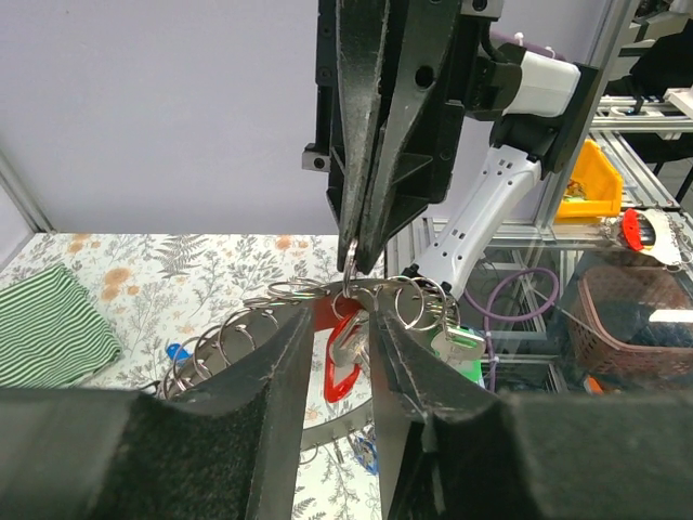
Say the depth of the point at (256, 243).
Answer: Depth: 0.796 m.
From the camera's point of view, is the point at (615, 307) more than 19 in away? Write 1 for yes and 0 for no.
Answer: 1
